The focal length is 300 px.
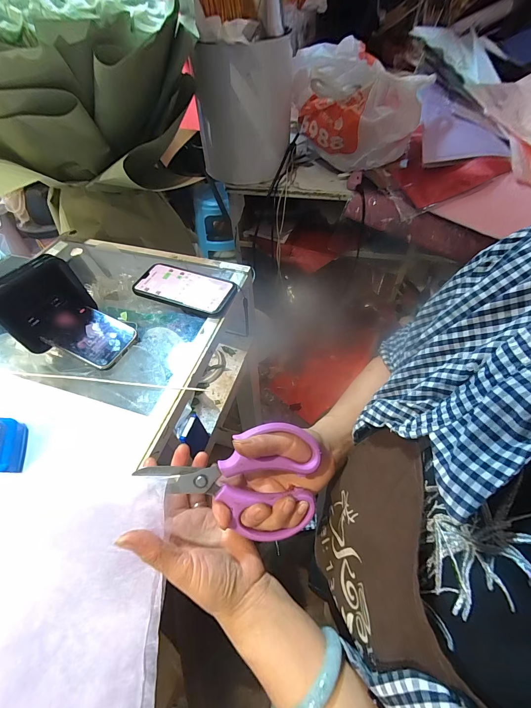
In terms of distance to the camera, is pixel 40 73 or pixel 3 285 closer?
pixel 3 285

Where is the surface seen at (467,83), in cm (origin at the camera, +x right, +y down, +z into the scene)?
(50.4, -67.2, 75.4)

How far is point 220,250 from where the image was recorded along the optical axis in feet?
5.755

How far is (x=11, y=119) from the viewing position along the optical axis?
44.5 centimetres

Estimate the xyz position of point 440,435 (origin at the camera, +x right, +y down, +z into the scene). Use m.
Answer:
(0.120, 0.056, 0.207)

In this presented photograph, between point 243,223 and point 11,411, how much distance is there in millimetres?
755

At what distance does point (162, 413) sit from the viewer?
1.198ft

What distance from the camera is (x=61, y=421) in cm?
36.4

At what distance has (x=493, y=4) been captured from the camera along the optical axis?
3.232ft

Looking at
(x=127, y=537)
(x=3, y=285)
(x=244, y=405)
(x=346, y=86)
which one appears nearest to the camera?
(x=127, y=537)

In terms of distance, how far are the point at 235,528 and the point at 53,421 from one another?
267 millimetres

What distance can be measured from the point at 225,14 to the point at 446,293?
0.749 m

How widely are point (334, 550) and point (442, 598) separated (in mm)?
123

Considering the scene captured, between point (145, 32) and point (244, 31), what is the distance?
0.196m

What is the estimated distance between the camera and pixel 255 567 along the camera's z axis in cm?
25.7

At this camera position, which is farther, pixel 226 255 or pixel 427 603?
pixel 226 255

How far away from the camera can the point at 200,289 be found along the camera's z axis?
48.0 centimetres

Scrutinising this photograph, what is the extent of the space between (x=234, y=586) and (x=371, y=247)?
84.6cm

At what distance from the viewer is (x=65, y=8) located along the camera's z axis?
41.3cm

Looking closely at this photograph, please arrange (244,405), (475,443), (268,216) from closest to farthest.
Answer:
(475,443) → (268,216) → (244,405)

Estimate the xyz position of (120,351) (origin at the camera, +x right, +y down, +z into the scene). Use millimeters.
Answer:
(-195, -3, 408)

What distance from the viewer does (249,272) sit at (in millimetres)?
518

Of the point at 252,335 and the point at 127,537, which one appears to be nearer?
the point at 127,537
